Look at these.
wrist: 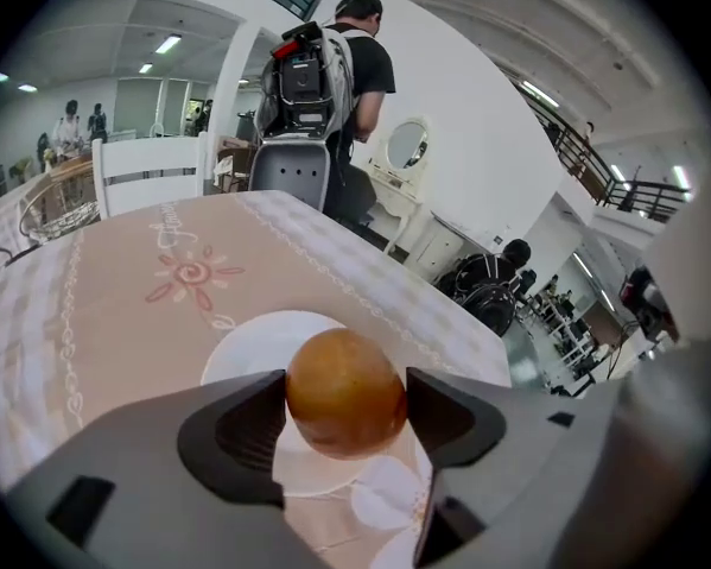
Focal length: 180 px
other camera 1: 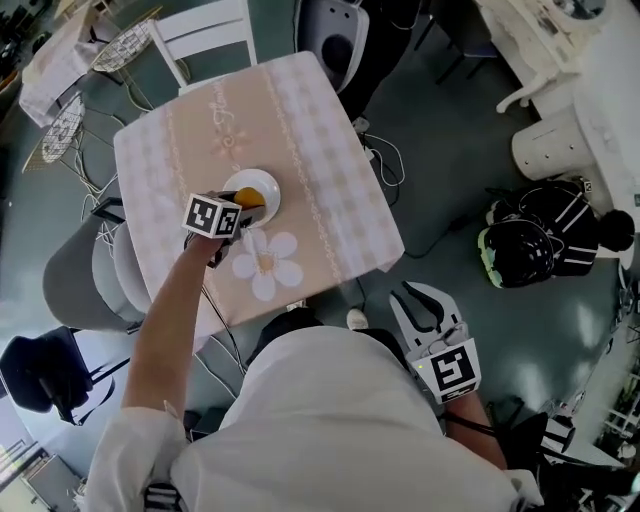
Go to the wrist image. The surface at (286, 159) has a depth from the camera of 59.7 cm.
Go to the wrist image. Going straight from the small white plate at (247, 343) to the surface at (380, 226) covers 229.8 cm.
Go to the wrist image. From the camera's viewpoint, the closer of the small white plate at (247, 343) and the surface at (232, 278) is the small white plate at (247, 343).
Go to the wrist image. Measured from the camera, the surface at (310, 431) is 6.4 cm away.
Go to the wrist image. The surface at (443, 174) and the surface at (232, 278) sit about 235.5 cm from each other.
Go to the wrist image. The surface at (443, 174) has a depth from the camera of 179.0 cm.
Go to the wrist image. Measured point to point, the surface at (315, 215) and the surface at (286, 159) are 40.4 cm apart.
